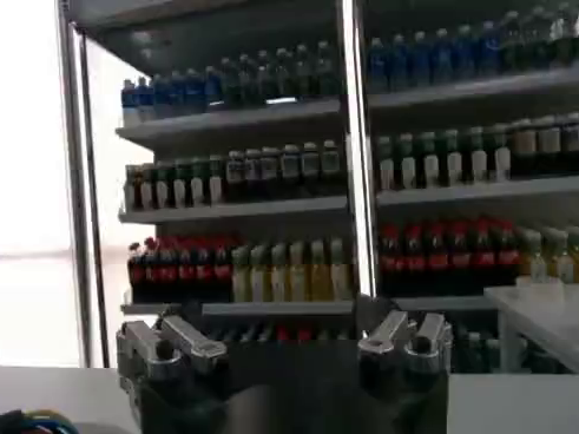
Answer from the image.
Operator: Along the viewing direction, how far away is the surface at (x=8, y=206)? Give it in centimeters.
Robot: I'd say 232.7 cm.
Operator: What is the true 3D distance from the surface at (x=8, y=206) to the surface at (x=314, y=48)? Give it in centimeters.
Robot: 210.4 cm or so.
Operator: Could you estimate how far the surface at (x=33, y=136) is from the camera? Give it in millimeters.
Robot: It's roughly 2285 mm from the lens.
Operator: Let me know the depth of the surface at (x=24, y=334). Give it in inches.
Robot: It's 91.6 in away.
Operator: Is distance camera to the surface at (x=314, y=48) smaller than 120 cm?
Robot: no
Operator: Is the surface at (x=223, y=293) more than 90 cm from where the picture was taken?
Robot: yes
